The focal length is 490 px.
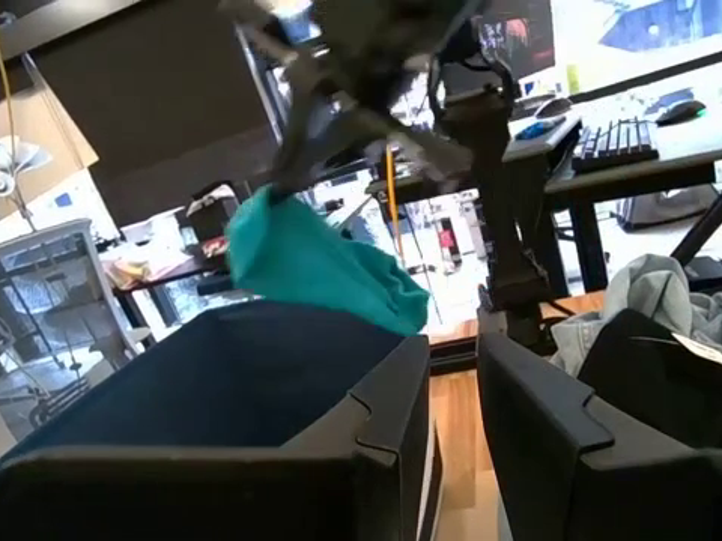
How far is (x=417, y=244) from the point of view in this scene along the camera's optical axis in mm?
3386

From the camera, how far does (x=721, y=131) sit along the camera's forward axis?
102.4cm

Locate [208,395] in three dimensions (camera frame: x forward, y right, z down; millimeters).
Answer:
(569, -173, 143)

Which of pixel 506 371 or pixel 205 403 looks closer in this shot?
pixel 506 371

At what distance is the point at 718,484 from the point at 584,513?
24 millimetres

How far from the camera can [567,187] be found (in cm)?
106.4

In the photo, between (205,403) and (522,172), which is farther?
(522,172)

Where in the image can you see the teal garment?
(316, 271)

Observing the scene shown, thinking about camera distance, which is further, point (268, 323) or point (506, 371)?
point (268, 323)

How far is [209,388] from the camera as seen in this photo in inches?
22.60

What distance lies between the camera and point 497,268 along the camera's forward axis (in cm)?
65.3

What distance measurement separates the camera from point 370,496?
0.135ft

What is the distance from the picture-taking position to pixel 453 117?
55.9cm

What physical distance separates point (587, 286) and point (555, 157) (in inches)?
13.52

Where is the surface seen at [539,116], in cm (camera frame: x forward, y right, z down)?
(149.2, 56.3, -48.7)

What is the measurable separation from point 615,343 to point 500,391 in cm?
31.4

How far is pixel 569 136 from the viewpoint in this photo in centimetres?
129.5

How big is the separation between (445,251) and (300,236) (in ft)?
10.059

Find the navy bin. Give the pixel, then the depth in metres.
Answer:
[220,377], 0.592 metres
